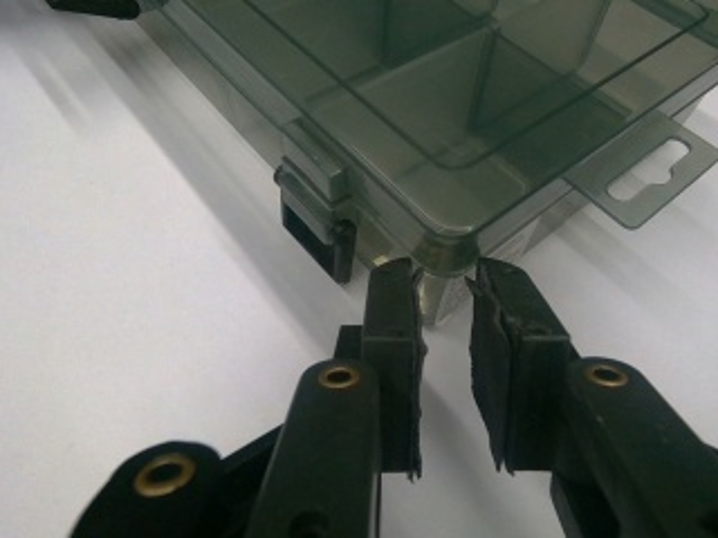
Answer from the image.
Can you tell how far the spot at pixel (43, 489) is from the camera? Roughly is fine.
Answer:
The spot at pixel (43, 489) sits about 11 centimetres away.
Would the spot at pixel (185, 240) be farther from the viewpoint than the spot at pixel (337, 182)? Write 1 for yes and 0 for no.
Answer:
1
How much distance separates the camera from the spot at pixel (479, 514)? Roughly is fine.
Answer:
Roughly 11 centimetres from the viewpoint.
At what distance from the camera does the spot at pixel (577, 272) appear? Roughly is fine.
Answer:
About 14 centimetres from the camera.
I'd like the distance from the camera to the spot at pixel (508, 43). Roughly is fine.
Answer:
Around 13 centimetres.
